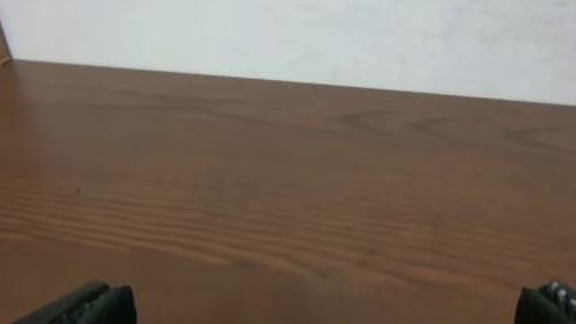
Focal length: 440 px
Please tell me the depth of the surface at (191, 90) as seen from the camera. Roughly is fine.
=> Around 61 cm
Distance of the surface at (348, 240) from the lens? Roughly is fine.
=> Around 36 cm
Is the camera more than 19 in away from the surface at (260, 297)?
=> Nope
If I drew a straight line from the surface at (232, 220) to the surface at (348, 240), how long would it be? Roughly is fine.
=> Around 10 cm
